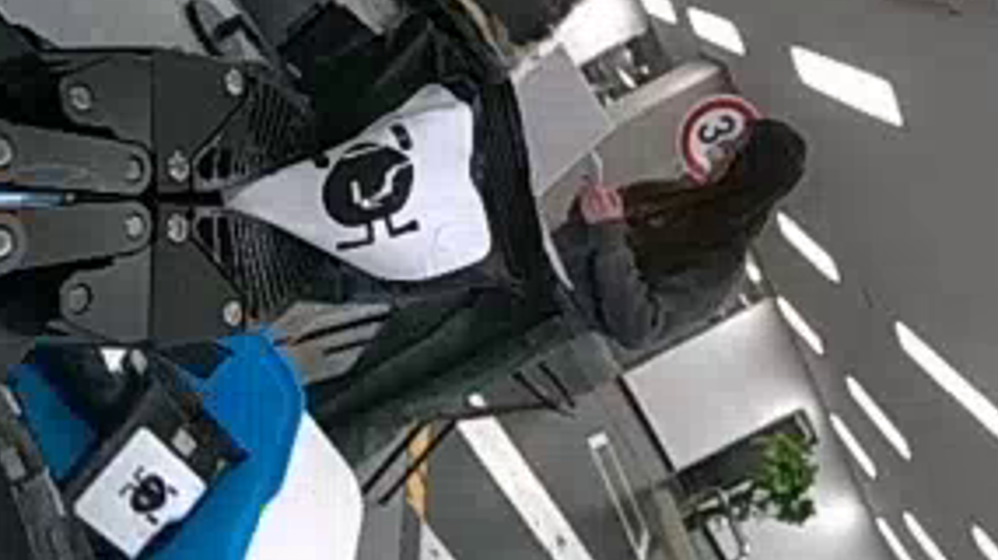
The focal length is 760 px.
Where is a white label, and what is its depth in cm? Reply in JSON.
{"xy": [141, 495], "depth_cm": 43.6}
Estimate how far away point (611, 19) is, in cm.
784.0
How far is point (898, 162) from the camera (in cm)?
416.5
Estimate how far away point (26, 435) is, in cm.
37.6
